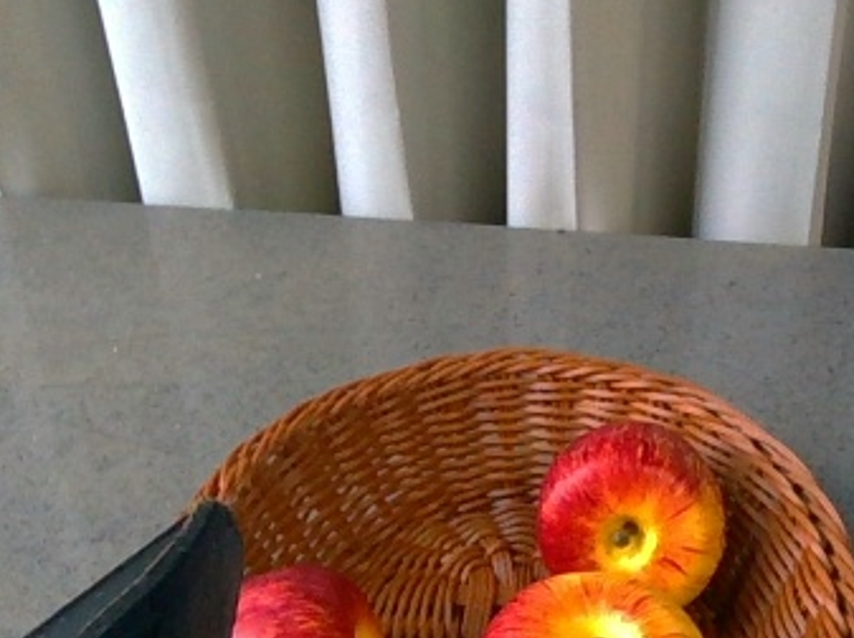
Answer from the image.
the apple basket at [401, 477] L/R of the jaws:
left
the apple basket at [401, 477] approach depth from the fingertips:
26.0 centimetres
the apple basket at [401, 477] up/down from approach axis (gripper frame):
down 19.8 centimetres
